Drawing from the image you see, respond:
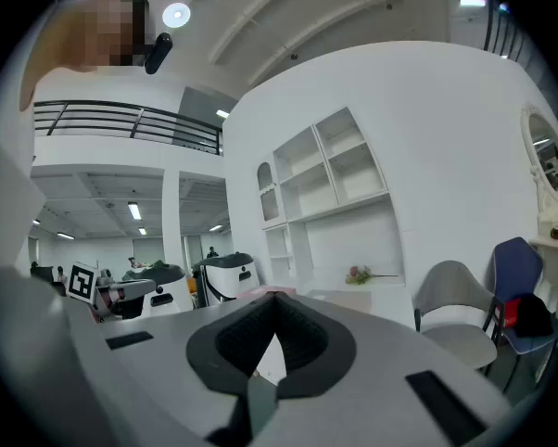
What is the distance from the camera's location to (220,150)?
2572mm

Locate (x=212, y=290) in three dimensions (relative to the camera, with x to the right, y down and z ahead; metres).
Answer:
(-0.660, 0.675, 1.238)

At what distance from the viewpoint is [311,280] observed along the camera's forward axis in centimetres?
113.4

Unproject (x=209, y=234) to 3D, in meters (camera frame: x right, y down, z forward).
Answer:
(-3.320, 0.507, 6.189)

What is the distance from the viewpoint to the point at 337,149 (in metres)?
1.021

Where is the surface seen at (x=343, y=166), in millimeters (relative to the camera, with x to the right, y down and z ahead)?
(484, -426, 956)

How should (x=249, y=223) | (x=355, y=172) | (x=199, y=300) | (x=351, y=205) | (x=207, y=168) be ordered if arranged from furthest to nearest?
(x=207, y=168) → (x=249, y=223) → (x=199, y=300) → (x=355, y=172) → (x=351, y=205)

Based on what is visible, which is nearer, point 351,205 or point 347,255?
point 351,205

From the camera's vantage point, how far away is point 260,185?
1260mm

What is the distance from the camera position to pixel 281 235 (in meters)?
1.403

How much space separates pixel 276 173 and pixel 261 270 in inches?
45.67

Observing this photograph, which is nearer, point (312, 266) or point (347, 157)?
point (347, 157)

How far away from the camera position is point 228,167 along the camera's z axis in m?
2.238

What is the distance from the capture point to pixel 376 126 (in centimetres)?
75.5

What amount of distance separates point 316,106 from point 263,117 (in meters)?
0.817

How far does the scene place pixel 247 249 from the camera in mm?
1865

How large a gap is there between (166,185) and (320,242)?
2.083 m

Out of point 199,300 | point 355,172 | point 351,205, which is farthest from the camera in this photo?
point 199,300

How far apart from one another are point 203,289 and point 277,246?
940mm

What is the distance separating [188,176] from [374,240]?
2561mm

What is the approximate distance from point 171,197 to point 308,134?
185.2cm

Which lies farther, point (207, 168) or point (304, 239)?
point (207, 168)

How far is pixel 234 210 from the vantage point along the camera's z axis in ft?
6.907
